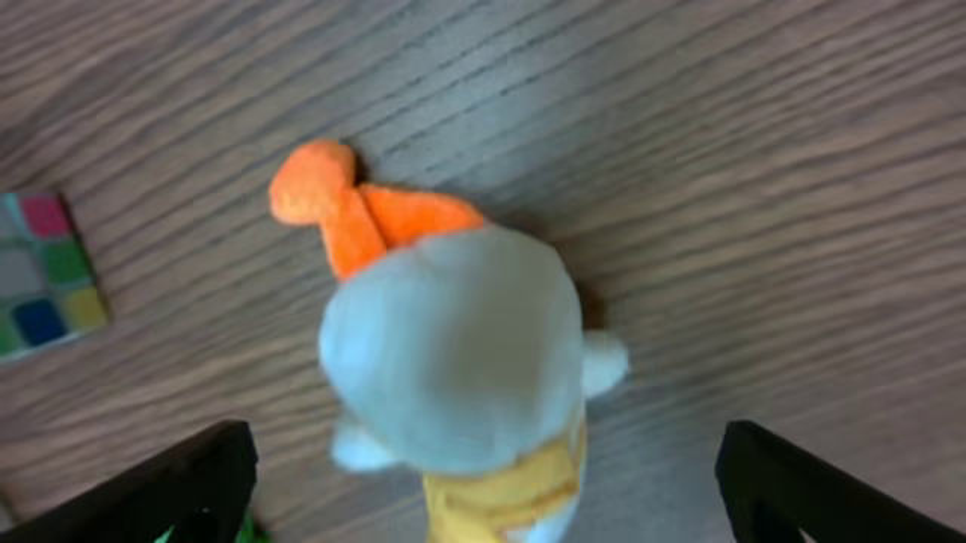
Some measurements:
Question: Asked which side of the orange toy at x=370, y=217 the small pastel puzzle cube at x=52, y=308 is on, which answer would be a lie, left or right?
Answer: Right

Question: If rows were numbered upward starting from the bottom edge, which of the white plush toy at x=468, y=367 or the orange toy at x=370, y=217 would be in a lower-numbered row?
Answer: The white plush toy

Question: When laying out callouts, which side of the small pastel puzzle cube at x=52, y=308, right or left, is farther from the gripper?
Answer: Left

